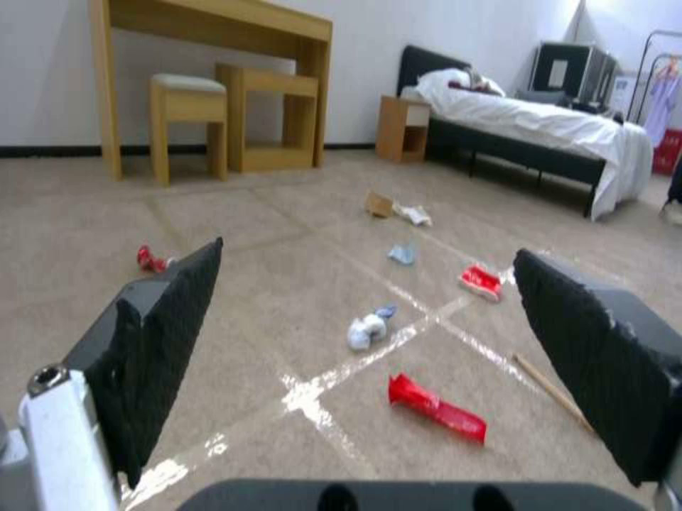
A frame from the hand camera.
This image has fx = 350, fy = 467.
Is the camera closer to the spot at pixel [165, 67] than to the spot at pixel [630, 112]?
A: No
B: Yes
B
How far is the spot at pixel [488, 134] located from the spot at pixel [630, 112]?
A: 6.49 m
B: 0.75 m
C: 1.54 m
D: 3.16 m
D
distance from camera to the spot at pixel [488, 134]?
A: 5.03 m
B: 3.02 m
B
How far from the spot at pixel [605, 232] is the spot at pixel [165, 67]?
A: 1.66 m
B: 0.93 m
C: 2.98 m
C
